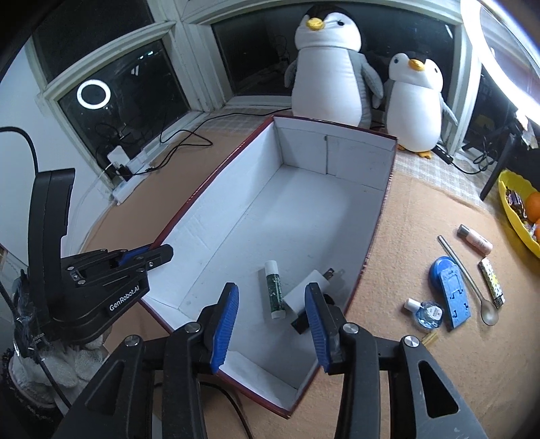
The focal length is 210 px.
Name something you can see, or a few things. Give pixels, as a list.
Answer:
- box (384,189)

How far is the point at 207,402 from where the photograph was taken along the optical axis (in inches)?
7.07

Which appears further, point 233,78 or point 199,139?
point 233,78

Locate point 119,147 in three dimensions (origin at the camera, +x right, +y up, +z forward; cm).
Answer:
(-38.1, 21.9, 38.7)

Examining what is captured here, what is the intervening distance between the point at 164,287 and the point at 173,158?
383 mm

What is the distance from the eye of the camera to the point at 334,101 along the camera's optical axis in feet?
1.049

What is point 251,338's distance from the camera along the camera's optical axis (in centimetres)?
21.8

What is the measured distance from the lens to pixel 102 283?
4.31 inches

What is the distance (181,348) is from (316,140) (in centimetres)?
30.4

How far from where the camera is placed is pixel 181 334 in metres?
0.071

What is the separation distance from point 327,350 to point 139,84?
2.306 feet

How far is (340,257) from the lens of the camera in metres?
0.251

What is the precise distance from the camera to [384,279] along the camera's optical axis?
22.4 cm

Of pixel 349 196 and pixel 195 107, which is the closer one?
pixel 349 196

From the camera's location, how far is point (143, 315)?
9.94 inches

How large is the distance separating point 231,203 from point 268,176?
0.305 ft

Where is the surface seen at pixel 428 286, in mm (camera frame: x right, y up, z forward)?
(200, -67, 204)

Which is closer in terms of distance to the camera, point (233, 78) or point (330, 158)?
point (330, 158)
